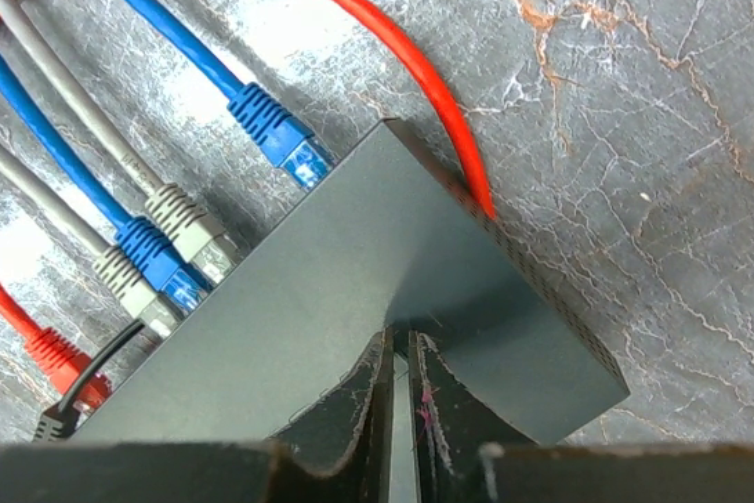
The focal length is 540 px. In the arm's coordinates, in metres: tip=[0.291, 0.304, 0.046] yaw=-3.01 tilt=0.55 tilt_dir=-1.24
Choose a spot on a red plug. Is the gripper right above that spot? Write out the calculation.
Red plug: pixel (54, 353)
Spot straight below the gripper: (415, 298)
Error right in the image ≈ -0.126 m
Error up in the image ≈ -0.020 m
Image right, in the arm's axes = (cos(yaw), sin(yaw)) = (cos(-3.01), sin(-3.01)) = (-0.991, -0.131)
Image up, in the arm's axes = (-sin(yaw), cos(yaw)) = (0.131, -0.991)
Move = error right * image right + error up * image up = -0.126 * (-0.991, -0.131) + (-0.020) * (0.131, -0.991) = (0.122, 0.036) m
New position = tip + move = (0.291, 0.304) + (0.122, 0.036) = (0.413, 0.340) m
Distance to move = sqrt(0.122^2 + 0.036^2) = 0.127 m
Lined up (within 0.02 m)? 0.127 >= 0.02, so no
